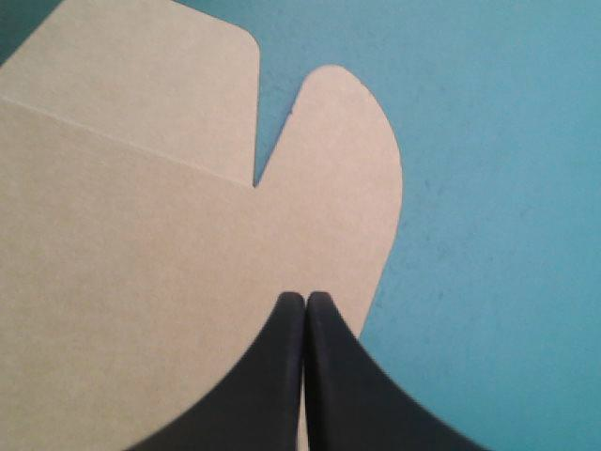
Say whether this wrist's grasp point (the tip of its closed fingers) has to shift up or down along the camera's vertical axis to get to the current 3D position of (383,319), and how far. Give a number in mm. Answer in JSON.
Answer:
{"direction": "down", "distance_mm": 46}

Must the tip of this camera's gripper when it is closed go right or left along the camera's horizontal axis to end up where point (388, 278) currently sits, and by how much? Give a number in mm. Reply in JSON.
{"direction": "right", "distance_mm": 59}

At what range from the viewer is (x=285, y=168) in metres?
0.312

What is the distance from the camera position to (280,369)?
3.23 inches

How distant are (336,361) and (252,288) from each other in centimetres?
22.6

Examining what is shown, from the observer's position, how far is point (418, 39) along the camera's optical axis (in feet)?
1.063

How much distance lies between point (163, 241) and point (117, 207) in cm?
3.7

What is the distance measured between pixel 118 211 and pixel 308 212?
12.3 cm

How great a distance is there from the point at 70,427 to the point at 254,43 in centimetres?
27.3

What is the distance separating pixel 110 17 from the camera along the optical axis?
305mm

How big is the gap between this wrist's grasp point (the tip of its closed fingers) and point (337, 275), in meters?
0.192

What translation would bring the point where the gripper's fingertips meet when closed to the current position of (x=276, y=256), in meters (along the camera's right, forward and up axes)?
(-0.017, 0.187, -0.003)

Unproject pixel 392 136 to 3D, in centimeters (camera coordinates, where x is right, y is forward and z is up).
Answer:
(6.4, 32.0, 4.6)

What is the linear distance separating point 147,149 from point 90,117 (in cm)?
4.1

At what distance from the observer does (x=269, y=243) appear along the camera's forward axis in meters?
0.309

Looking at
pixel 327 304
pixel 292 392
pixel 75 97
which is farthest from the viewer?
pixel 75 97

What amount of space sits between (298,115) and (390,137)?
65 mm

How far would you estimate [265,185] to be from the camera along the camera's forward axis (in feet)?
1.019

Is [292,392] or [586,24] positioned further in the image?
[586,24]

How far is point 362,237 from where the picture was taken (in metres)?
0.315

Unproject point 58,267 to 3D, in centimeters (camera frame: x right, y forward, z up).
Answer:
(-15.2, 29.5, -4.0)

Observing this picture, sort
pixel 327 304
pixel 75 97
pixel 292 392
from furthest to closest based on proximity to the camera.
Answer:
pixel 75 97
pixel 327 304
pixel 292 392

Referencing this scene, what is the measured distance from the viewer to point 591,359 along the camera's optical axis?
1.072 ft

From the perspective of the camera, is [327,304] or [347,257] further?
[347,257]

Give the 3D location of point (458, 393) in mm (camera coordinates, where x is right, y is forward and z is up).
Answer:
(108, 317, -128)

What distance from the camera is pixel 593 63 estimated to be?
33.6 centimetres
